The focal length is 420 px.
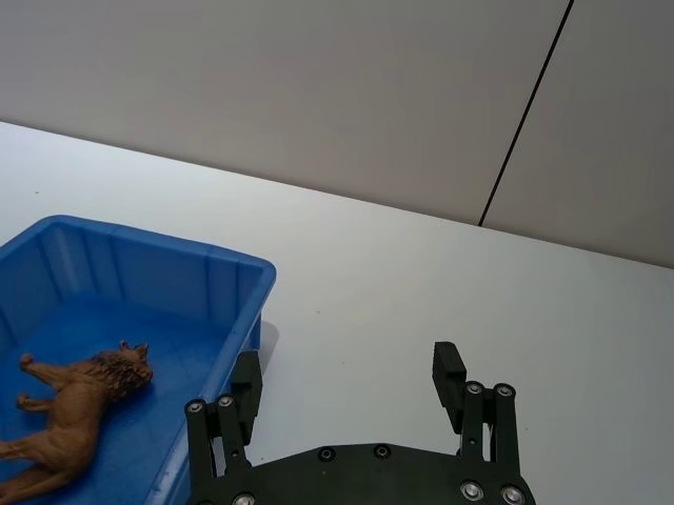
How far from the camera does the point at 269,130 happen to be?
519 mm

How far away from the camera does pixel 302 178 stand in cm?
54.9

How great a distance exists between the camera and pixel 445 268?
1.488 ft

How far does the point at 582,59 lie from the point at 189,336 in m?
0.464

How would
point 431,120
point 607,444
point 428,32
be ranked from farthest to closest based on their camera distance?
point 431,120 → point 428,32 → point 607,444

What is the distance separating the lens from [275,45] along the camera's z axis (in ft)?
1.510

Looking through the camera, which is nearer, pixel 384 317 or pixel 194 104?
pixel 384 317

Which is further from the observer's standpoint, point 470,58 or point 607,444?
point 470,58

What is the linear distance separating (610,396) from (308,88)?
43.2 centimetres

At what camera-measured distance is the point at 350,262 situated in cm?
43.8

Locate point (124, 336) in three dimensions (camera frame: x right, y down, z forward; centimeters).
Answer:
(-16.1, 6.4, 31.7)

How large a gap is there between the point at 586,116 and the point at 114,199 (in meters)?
0.531

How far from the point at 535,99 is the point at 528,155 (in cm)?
6.5

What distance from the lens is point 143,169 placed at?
0.518 meters

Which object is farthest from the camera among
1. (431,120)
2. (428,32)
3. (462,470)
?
(431,120)

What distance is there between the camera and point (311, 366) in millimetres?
329

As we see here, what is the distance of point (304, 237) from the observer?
46.0 cm

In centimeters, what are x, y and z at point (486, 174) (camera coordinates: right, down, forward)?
(18.5, -9.7, 50.7)

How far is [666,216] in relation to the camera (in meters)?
0.499

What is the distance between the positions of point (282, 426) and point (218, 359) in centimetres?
8.7

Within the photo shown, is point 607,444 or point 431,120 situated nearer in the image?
point 607,444

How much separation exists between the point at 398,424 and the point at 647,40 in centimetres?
43.5

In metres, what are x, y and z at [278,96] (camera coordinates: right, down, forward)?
(-0.067, -0.187, 0.492)
